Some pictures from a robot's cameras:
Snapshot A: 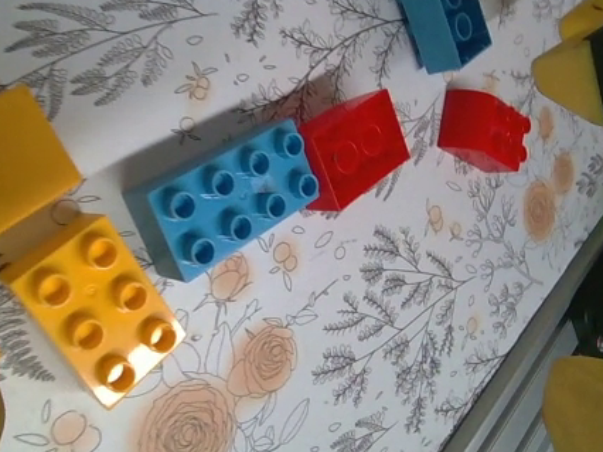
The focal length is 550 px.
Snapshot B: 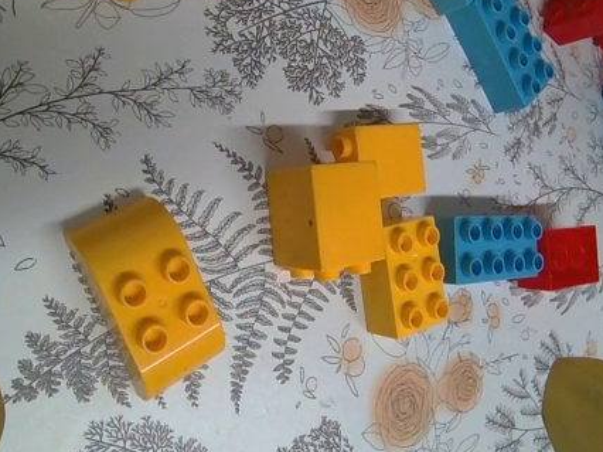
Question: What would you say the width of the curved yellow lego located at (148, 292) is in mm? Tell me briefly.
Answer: roughly 31 mm

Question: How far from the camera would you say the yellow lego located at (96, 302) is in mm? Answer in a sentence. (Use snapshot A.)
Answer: The yellow lego located at (96, 302) sits about 156 mm away.

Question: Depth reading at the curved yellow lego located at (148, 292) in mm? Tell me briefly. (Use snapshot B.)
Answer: Around 172 mm.

